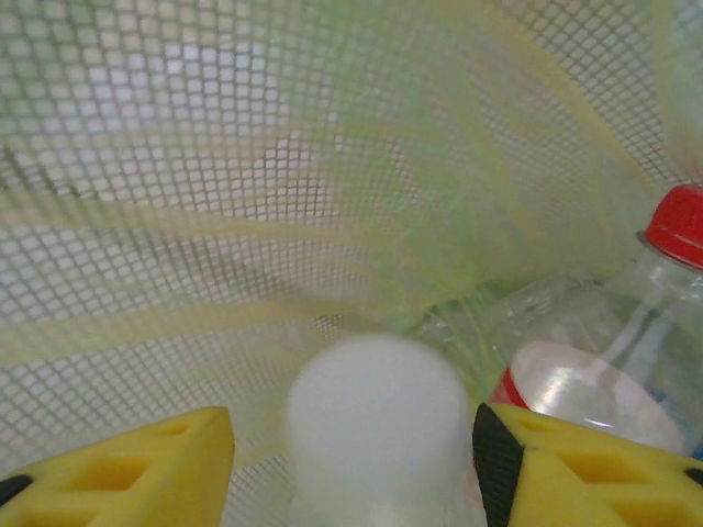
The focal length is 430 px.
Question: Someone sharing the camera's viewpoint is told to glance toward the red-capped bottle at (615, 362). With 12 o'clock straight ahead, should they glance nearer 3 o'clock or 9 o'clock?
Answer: 3 o'clock

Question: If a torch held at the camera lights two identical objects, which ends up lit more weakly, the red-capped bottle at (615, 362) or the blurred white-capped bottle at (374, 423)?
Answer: the red-capped bottle

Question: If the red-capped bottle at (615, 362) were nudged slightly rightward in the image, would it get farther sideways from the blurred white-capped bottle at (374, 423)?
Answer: yes

